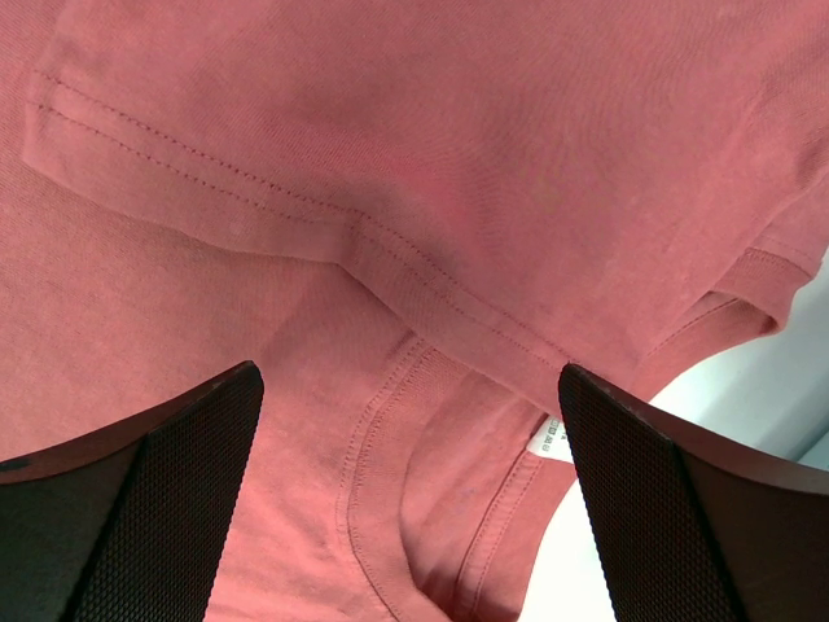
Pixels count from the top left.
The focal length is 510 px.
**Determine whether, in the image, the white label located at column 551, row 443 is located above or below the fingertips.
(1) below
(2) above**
1

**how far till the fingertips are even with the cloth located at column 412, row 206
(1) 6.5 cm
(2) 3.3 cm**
2

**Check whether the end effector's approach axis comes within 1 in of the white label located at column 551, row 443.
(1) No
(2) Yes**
1

